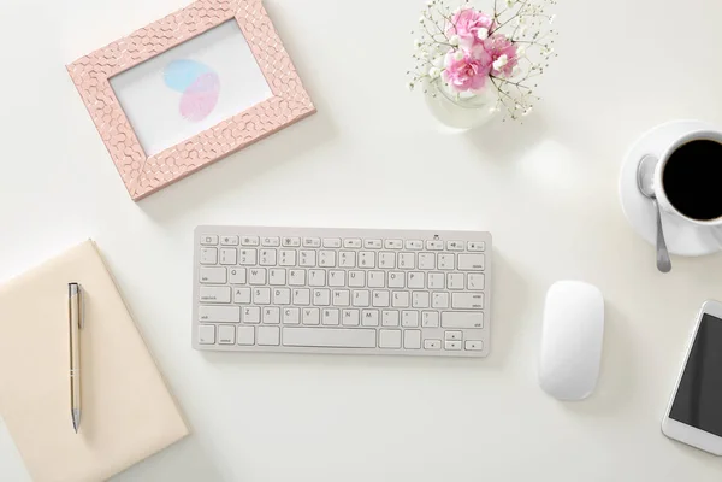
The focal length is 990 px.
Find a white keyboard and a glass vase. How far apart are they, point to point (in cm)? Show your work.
White keyboard: pixel (342, 292), depth ≈ 95.8 cm
Glass vase: pixel (460, 106), depth ≈ 92.6 cm
Offset in the image plane ≈ 20.7 cm
Depth offset = 95.8 − 92.6 = 3.2 cm
Total distance = √(offset in the image plane² + depth offset²) = √(20.7² + 3.2²) = 20.9 cm
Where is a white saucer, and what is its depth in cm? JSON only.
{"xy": [645, 207], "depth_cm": 95.1}
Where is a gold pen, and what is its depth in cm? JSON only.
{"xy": [75, 350], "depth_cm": 94.9}
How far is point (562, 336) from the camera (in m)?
0.937
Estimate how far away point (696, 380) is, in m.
0.950
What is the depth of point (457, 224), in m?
0.972
